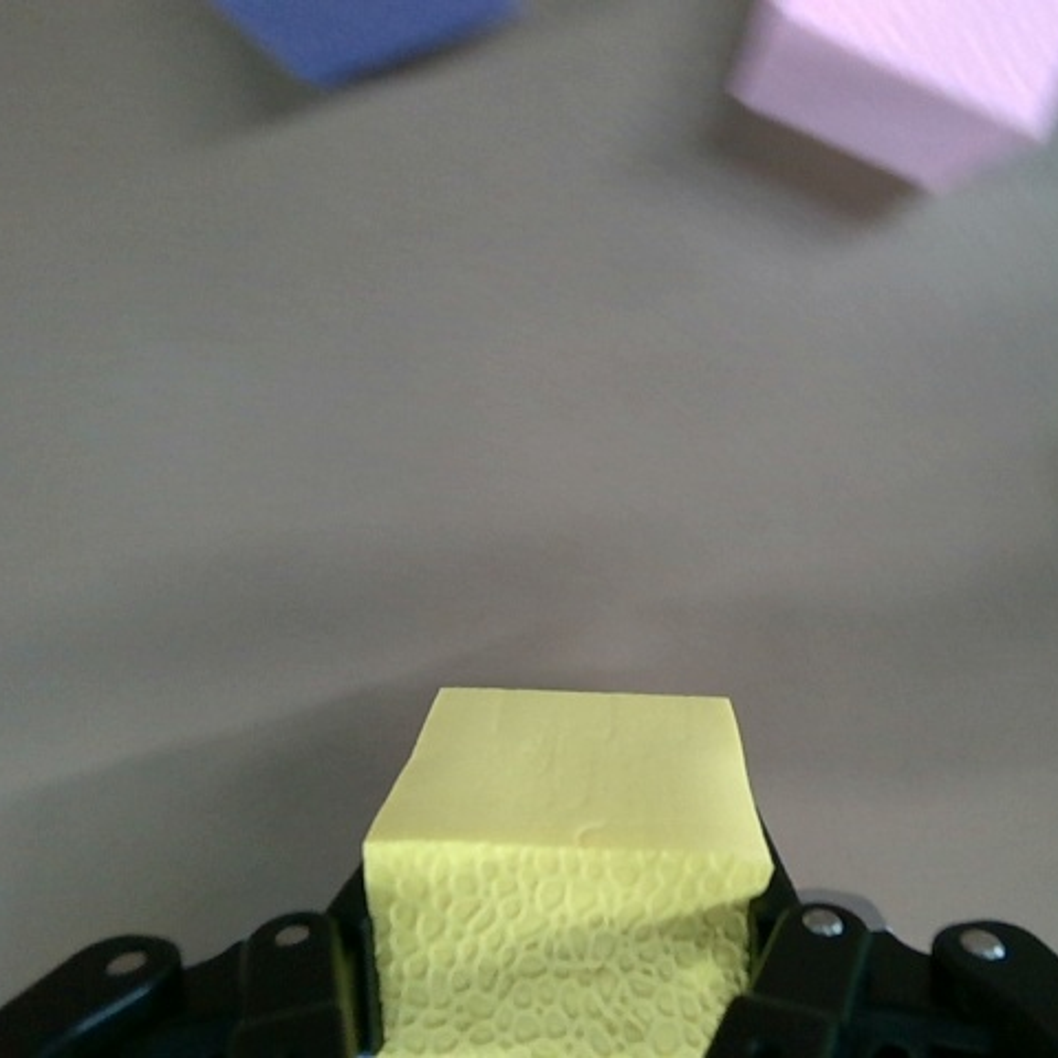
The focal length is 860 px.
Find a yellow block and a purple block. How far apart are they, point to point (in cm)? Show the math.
Yellow block: at (567, 858), depth ≈ 12.0 cm
Purple block: at (933, 89), depth ≈ 17.5 cm
Offset across the image ≈ 15.5 cm
Depth offset = 17.5 - 12.0 = 5.5 cm
Total distance = √(offset across the image² + depth offset²) = √(15.5² + 5.5²) = 16.4 cm
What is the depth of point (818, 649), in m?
0.258
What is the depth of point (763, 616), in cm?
25.6
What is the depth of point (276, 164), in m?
0.231
